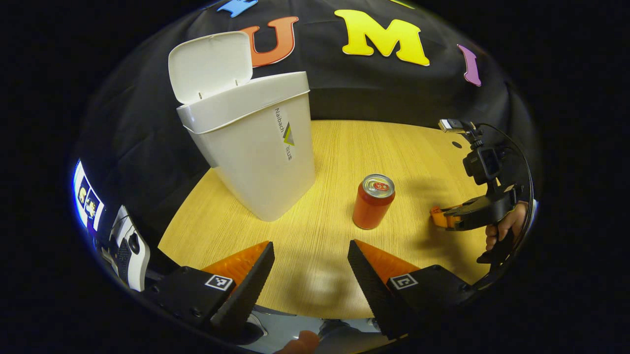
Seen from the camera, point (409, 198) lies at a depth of 12.5 in.
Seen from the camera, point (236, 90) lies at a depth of 5.1 in.
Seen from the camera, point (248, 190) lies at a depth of 9.1 in.
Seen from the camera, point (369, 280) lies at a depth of 3.3 in.
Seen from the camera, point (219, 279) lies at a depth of 2.5 in.
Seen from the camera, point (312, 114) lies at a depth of 23.0 in.
